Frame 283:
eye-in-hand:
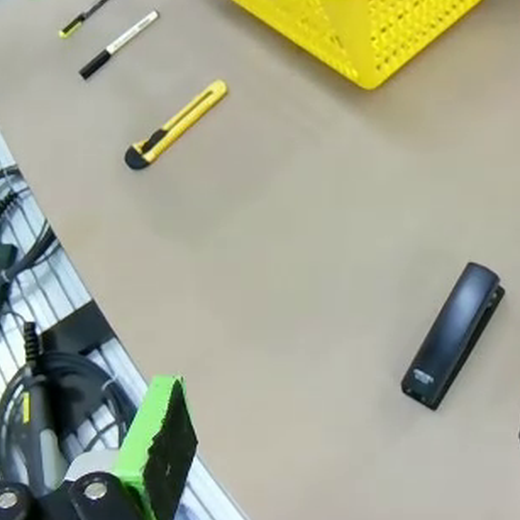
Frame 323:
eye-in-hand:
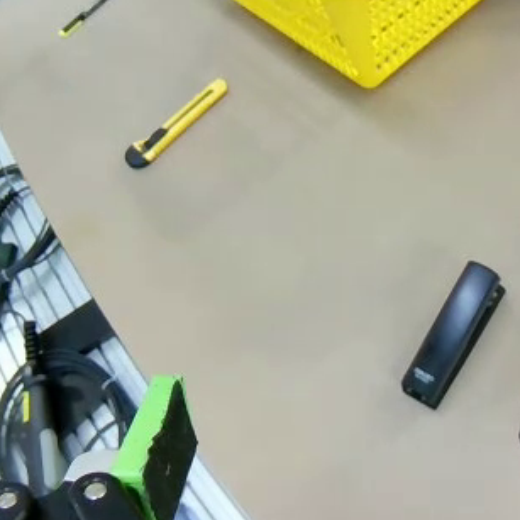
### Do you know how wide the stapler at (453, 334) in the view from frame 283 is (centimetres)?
Approximately 3.7cm.

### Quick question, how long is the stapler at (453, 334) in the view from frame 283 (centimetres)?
Approximately 11.7cm.

